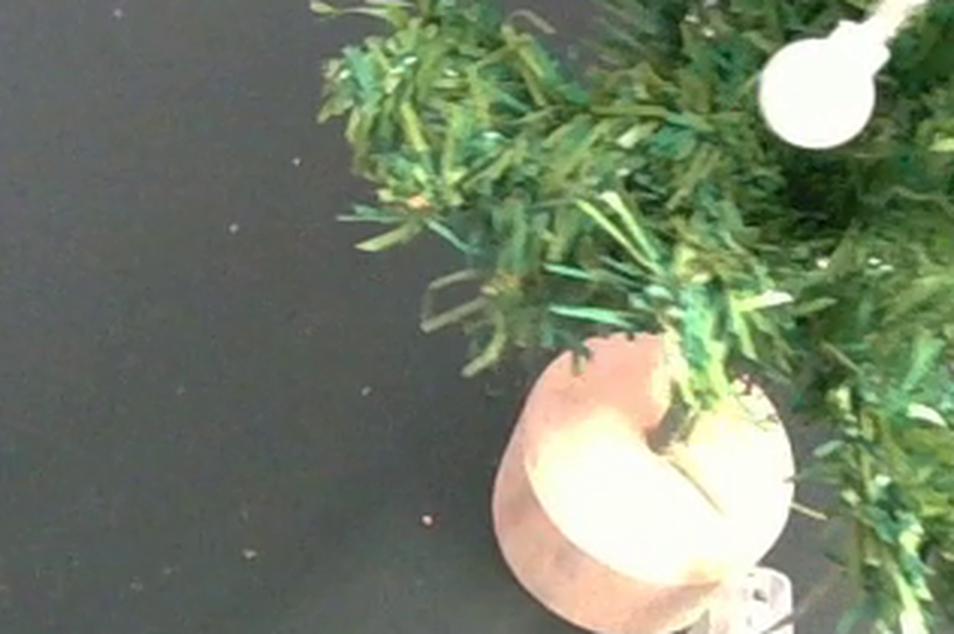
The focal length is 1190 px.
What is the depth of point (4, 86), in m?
0.47
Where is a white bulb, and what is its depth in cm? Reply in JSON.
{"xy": [819, 83], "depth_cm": 17.0}
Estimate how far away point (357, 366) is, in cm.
43.7
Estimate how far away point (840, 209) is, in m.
0.26
